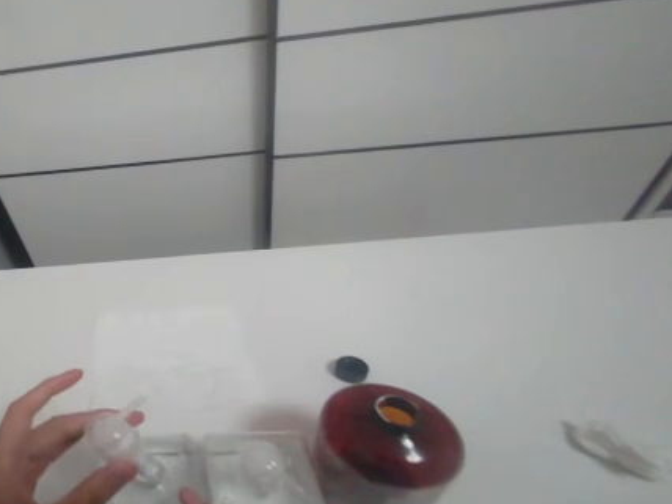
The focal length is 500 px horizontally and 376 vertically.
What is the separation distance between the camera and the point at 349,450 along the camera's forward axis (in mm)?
345

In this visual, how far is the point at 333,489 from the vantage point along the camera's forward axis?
1.288 feet

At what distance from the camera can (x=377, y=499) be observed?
1.200 ft

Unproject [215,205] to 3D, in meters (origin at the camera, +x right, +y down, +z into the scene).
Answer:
(-0.203, -0.108, 0.924)

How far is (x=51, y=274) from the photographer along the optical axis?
53.5cm

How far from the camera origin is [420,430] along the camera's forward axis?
0.355m

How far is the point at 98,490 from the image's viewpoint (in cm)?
26.1

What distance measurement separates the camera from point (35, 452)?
267 mm

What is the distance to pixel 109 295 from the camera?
1.745 ft

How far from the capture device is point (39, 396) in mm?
265
